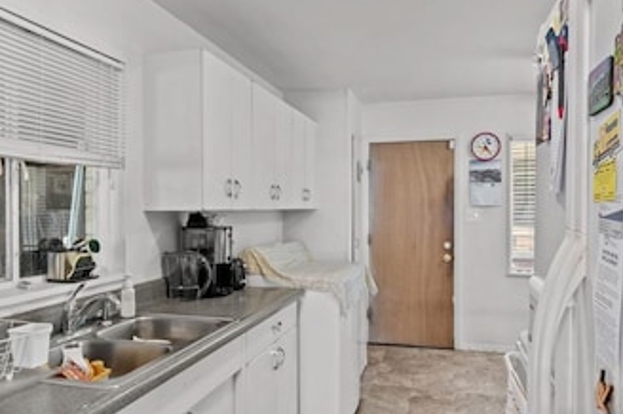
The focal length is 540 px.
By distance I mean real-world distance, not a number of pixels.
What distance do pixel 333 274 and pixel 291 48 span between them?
4.86 ft

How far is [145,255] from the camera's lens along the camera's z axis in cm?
261

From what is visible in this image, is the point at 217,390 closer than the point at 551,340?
No

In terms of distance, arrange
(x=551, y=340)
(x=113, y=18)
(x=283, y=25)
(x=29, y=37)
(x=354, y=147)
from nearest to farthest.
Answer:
(x=551, y=340)
(x=29, y=37)
(x=113, y=18)
(x=283, y=25)
(x=354, y=147)

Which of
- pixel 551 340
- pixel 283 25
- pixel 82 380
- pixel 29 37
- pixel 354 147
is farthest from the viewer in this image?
pixel 354 147

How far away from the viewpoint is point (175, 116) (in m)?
2.55

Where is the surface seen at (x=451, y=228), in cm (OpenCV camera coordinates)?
(132, 21, 521)

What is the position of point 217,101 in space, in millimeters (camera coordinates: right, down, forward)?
(-476, -526, 2675)

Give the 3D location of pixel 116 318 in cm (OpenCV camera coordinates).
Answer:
(-84, 48, 228)

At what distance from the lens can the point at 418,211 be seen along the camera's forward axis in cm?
529

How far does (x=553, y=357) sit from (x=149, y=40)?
92.3 inches

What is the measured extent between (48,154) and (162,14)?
114 cm

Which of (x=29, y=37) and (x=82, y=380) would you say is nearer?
(x=82, y=380)

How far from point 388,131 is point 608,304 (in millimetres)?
4648

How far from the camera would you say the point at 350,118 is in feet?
15.3

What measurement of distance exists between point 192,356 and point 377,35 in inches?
89.4

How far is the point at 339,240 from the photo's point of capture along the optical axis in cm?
455

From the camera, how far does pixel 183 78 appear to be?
2544 mm

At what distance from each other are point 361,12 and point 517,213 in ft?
9.61

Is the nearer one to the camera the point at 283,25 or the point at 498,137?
the point at 283,25

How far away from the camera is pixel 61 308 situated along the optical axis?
202 cm

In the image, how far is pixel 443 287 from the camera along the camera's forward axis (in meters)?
5.25

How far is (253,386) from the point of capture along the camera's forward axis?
243cm
